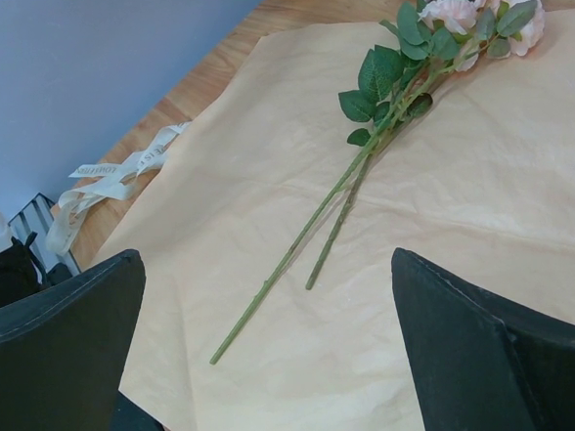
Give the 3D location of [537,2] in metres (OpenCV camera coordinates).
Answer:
(0.231, -0.198, 0.393)

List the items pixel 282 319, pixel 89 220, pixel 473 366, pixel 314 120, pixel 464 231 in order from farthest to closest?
pixel 89 220 → pixel 314 120 → pixel 282 319 → pixel 464 231 → pixel 473 366

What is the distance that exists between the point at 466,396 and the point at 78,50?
718 millimetres

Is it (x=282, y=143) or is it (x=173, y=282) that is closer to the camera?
(x=173, y=282)

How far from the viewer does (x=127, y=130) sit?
0.74 metres

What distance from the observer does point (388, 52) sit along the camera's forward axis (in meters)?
0.42

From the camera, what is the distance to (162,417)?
0.38 m

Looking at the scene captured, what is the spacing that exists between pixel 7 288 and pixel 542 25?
58.7 cm

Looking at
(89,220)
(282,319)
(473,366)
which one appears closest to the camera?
(473,366)

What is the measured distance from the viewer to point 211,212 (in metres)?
0.50

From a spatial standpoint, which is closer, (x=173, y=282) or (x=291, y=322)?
(x=291, y=322)

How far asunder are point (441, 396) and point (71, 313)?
0.09 meters

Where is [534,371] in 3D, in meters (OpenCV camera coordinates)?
(0.041, 0.026, 0.071)

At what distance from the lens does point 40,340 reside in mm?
82

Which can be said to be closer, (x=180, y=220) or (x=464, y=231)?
(x=464, y=231)

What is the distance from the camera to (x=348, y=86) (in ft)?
1.68

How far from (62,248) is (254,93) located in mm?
351

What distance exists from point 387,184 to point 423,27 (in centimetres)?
16.4

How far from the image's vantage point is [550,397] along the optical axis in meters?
0.07

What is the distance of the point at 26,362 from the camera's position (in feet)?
0.25

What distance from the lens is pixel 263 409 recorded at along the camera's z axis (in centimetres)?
35.1

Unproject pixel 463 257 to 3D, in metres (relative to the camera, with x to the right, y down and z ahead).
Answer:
(0.143, 0.034, 0.348)

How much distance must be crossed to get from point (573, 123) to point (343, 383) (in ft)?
0.97
